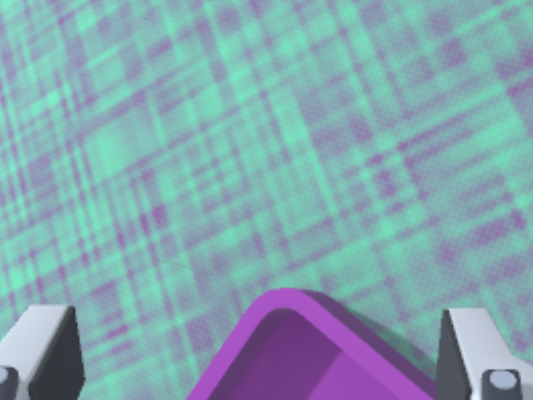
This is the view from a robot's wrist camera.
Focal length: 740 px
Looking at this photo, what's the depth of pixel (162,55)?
~10.9 in
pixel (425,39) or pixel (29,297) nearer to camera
pixel (425,39)
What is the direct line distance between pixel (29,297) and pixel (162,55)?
~4.1 in
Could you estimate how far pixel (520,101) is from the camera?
~8.4 in
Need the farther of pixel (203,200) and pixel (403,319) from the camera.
pixel (203,200)
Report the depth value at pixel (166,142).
~10.7 in
